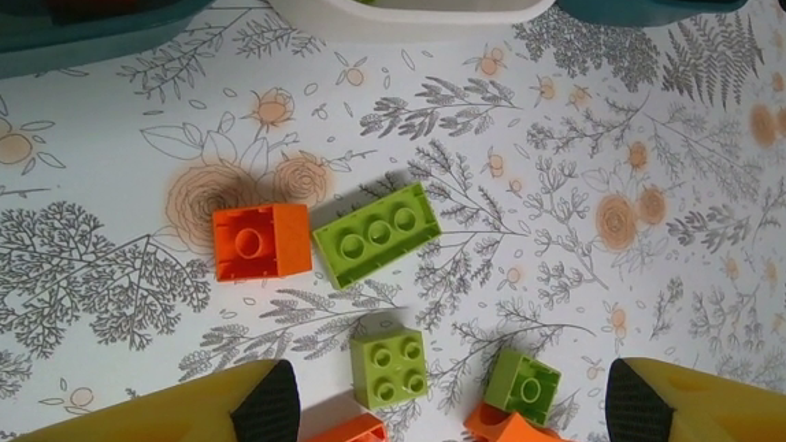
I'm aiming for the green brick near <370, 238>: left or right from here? left
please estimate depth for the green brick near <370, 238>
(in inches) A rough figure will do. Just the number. 10
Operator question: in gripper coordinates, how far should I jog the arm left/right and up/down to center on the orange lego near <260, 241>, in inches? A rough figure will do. left by 3 / down by 2
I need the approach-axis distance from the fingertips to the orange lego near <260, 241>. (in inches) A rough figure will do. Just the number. 5
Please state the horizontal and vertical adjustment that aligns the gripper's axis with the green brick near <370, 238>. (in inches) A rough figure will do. left by 2 / down by 3
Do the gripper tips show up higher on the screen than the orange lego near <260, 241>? no
